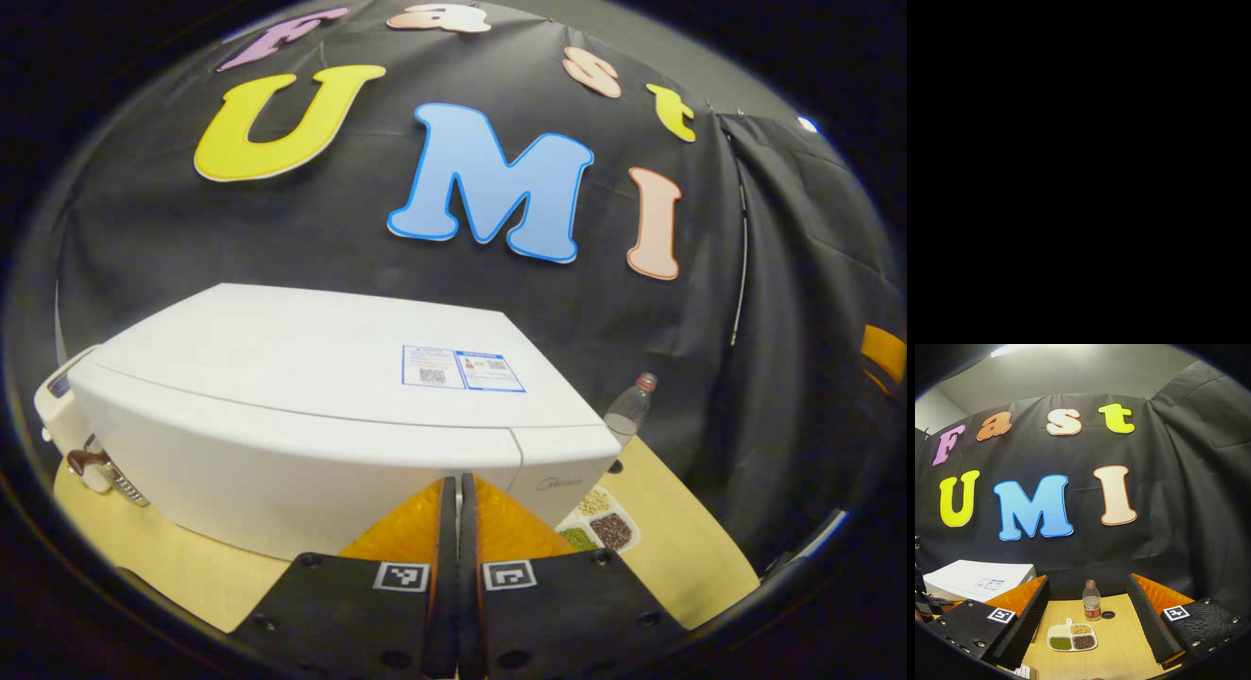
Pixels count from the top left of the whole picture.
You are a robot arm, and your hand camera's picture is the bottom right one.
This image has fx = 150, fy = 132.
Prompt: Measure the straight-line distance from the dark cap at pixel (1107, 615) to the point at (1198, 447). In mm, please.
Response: 912

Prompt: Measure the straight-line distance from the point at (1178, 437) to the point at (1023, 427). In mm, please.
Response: 812

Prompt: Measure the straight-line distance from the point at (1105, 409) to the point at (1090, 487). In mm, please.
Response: 573

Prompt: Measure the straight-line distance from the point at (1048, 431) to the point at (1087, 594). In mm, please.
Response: 818

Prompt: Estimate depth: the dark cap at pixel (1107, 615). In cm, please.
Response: 44.3

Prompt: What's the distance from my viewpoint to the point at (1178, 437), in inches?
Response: 22.5

